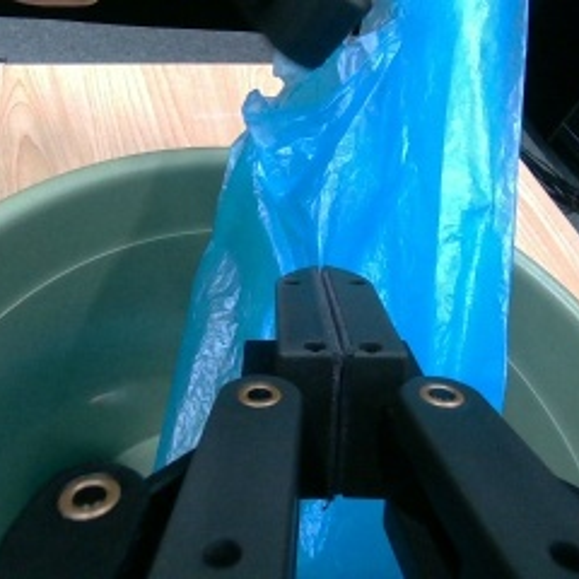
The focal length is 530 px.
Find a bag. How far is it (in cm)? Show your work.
Position in the image: (408, 158)
Edges: (216, 224), (510, 241)
Size in pixels = sqrt((510 - 216)**2 + (241 - 224)**2) = 294 px
Actual size ~ 7.9 cm
Distance from the camera = focal length * actual size / size in pixels = 530 * 7.9 / 294 = 14.2 cm
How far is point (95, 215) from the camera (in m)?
0.158
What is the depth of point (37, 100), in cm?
45.3
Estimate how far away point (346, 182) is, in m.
0.136
